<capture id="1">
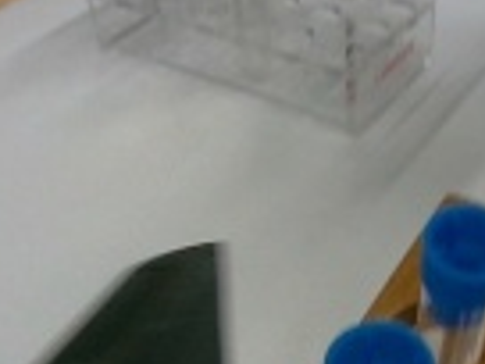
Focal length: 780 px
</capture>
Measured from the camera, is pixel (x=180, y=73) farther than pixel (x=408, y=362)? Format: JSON {"estimate": true}
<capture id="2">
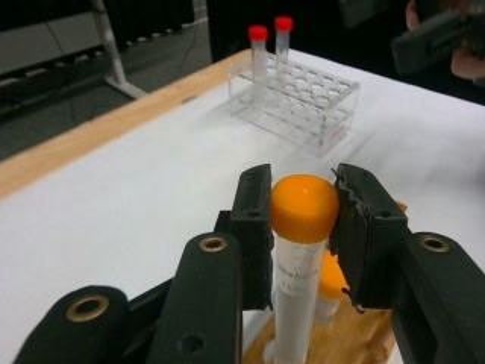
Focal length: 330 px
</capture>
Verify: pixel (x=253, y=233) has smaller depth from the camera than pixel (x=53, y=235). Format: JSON {"estimate": true}
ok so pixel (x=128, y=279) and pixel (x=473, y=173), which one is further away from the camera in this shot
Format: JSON {"estimate": "pixel (x=473, y=173)"}
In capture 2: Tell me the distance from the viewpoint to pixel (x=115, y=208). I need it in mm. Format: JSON {"estimate_mm": 356}
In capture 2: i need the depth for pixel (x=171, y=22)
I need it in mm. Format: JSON {"estimate_mm": 2569}
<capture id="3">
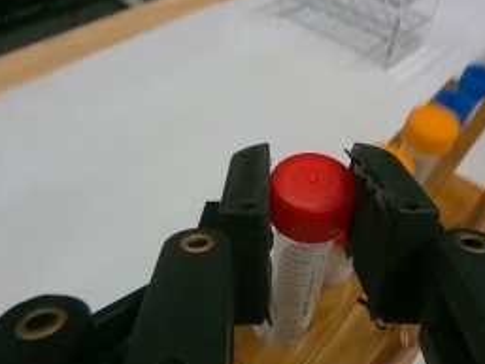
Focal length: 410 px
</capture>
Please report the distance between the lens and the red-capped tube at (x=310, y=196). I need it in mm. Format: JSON {"estimate_mm": 92}
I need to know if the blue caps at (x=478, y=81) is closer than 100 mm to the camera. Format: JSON {"estimate": false}
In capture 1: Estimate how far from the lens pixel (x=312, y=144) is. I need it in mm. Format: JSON {"estimate_mm": 356}
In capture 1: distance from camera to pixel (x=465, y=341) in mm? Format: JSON {"estimate_mm": 138}
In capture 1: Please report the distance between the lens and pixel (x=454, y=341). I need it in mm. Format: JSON {"estimate_mm": 138}
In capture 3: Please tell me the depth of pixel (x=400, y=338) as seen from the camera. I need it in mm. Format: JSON {"estimate_mm": 156}
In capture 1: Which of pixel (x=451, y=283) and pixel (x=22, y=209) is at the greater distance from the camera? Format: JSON {"estimate": "pixel (x=22, y=209)"}
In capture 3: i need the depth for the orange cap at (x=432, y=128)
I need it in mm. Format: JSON {"estimate_mm": 159}
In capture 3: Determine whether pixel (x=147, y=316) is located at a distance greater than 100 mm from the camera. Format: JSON {"estimate": false}
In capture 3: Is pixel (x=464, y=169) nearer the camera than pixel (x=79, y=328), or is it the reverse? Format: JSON {"estimate": "pixel (x=79, y=328)"}
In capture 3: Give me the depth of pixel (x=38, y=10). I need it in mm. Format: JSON {"estimate_mm": 1833}
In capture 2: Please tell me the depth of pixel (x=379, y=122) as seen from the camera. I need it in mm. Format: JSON {"estimate_mm": 462}
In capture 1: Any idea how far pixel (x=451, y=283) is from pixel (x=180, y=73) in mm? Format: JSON {"estimate_mm": 301}
